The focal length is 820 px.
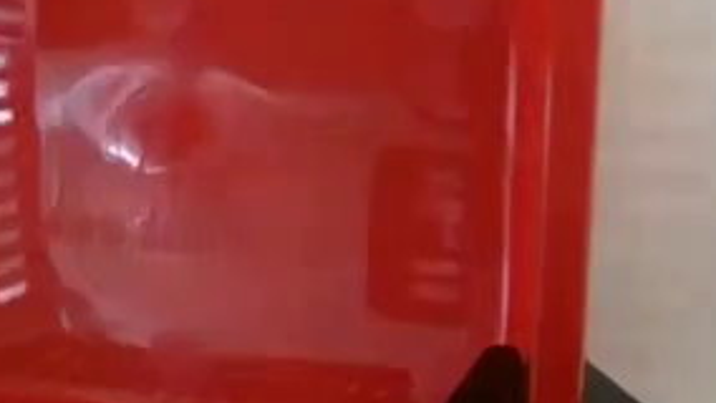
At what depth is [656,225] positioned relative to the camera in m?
0.133

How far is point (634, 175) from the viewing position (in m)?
0.133

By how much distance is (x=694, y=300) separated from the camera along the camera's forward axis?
132 mm

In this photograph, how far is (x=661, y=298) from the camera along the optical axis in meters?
0.134

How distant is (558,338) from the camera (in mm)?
79

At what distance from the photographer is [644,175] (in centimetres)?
13.3

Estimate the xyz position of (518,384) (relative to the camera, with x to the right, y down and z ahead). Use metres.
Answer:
(0.018, 0.020, 0.088)

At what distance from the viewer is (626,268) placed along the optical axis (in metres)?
0.135

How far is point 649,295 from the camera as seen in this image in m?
0.134

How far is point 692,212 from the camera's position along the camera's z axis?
13.1 cm

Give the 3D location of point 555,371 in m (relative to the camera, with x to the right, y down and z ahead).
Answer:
(0.020, 0.017, 0.079)
